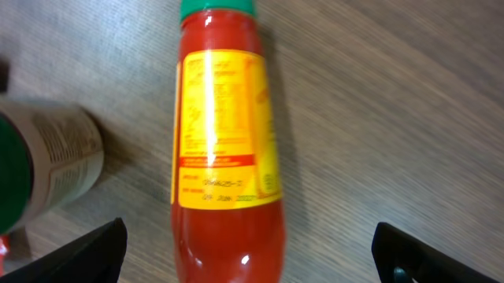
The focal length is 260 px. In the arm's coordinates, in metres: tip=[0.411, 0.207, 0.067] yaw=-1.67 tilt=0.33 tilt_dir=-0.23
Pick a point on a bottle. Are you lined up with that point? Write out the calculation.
Bottle: pixel (228, 228)
Spot straight below the gripper: (247, 214)
Error right in the image ≈ -0.009 m
Error up in the image ≈ -0.005 m
Image right, in the arm's axes = (cos(yaw), sin(yaw)) = (cos(-1.67), sin(-1.67)) = (-0.099, -0.995)
Image up, in the arm's axes = (-sin(yaw), cos(yaw)) = (0.995, -0.099)
Move = error right × image right + error up × image up = -0.009 × (-0.099, -0.995) + (-0.005) × (0.995, -0.099) = (-0.004, 0.009) m
Target = tip + move = (0.411, 0.207) + (-0.004, 0.009) = (0.407, 0.216) m
Distance to move = √((-0.004)² + 0.009²) = 0.010 m
Lined up (within 0.02 m)? 0.010 < 0.02, so yes
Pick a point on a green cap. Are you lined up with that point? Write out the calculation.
Green cap: pixel (14, 159)
Spot straight below the gripper: (247, 214)
Error right in the image ≈ -0.092 m
Error up in the image ≈ 0.027 m
Image right, in the arm's axes = (cos(yaw), sin(yaw)) = (cos(-1.67), sin(-1.67)) = (-0.099, -0.995)
Image up, in the arm's axes = (-sin(yaw), cos(yaw)) = (0.995, -0.099)
Move = error right × image right + error up × image up = -0.092 × (-0.099, -0.995) + 0.027 × (0.995, -0.099) = (0.036, 0.089) m
Target = tip + move = (0.411, 0.207) + (0.036, 0.089) = (0.447, 0.296) m
Distance to move = √(0.036² + 0.089²) = 0.096 m
Lined up (within 0.02 m)? 0.096 ≥ 0.02, so no
